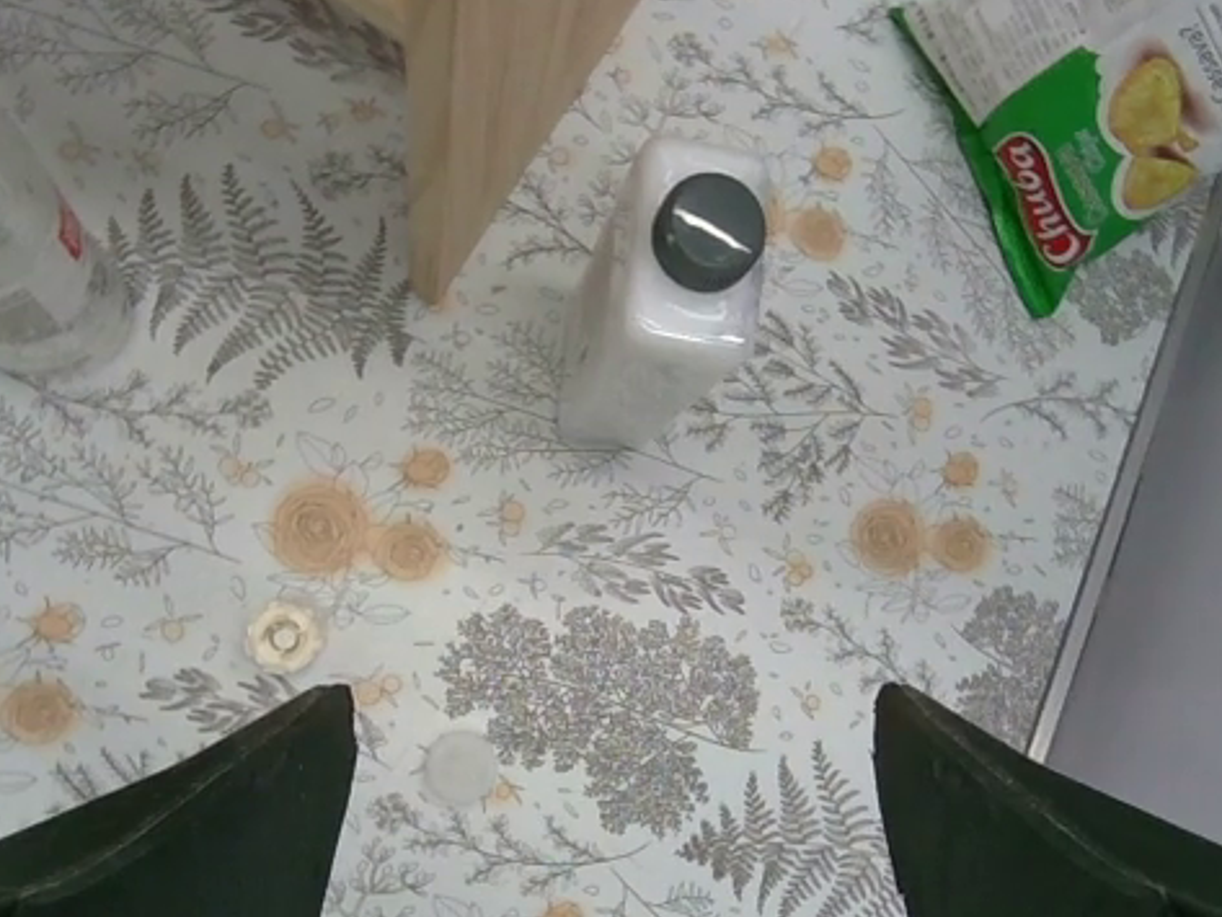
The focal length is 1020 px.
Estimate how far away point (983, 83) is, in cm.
50.7
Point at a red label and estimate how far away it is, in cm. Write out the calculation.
Position in the image: (1060, 236)
Endpoints: (1007, 138), (1076, 262)
Size in the image = sqrt((1076 - 1007)^2 + (262 - 138)^2) = 142 px
Real size ≈ 7.3 cm
Depth = focal length * real size / size in the image = 1020 * 7.3 / 142 = 52.4 cm
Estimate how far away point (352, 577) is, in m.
0.464
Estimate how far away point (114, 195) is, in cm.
45.3
